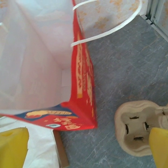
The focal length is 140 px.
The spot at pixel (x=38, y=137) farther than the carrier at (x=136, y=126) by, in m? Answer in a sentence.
The front-to-back separation from the carrier at (x=136, y=126) back to the spot at pixel (x=38, y=137) is 0.070 meters.

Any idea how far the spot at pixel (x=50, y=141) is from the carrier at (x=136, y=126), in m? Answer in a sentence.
The distance from the spot at pixel (x=50, y=141) to the carrier at (x=136, y=126) is 0.225 meters.

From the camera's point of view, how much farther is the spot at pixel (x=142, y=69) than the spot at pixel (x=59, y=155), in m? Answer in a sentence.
The additional distance from the camera to the spot at pixel (x=142, y=69), beyond the spot at pixel (x=59, y=155), is 0.073 meters.

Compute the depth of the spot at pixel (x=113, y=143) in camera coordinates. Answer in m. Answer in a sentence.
From the viewpoint of this photo, the spot at pixel (x=113, y=143) is 0.356 meters away.

